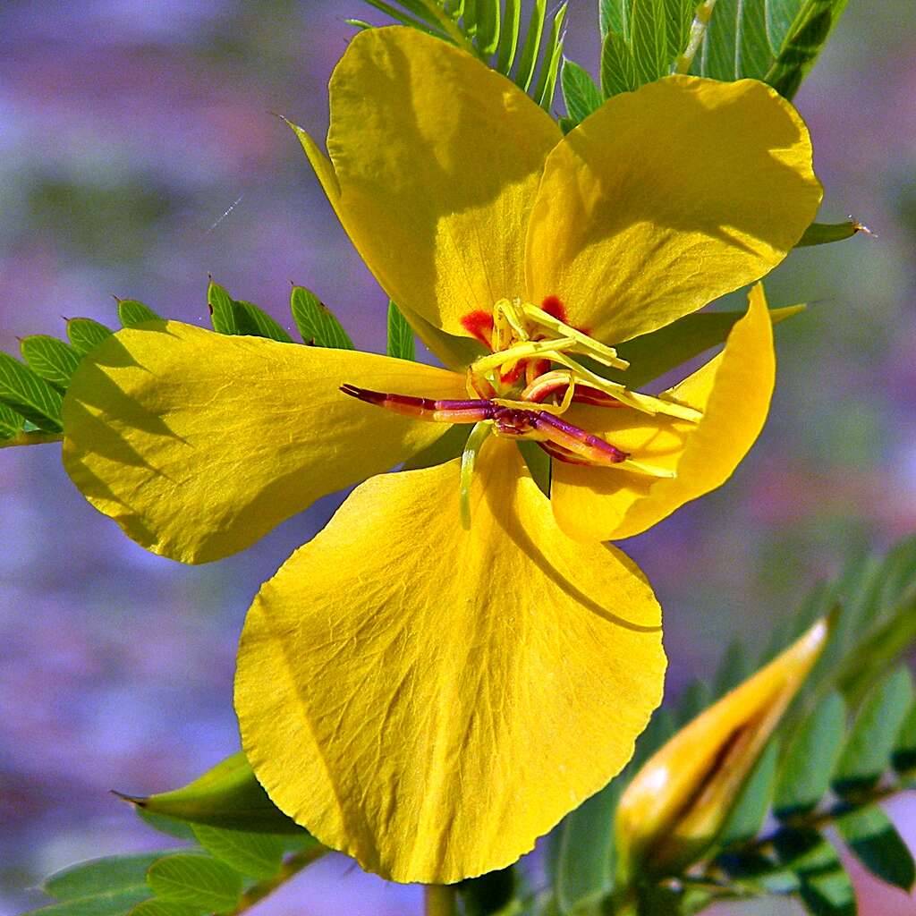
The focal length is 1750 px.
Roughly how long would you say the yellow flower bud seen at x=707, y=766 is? Measured end to end, the yellow flower bud seen at x=707, y=766 is approximately 1.5 cm.
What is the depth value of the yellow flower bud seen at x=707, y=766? The yellow flower bud seen at x=707, y=766 is at a depth of 8.0 cm.
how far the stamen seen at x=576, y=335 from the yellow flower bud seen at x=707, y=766 The Euclidean distance from the stamen seen at x=576, y=335 to the yellow flower bud seen at x=707, y=766 measures 2.5 cm.
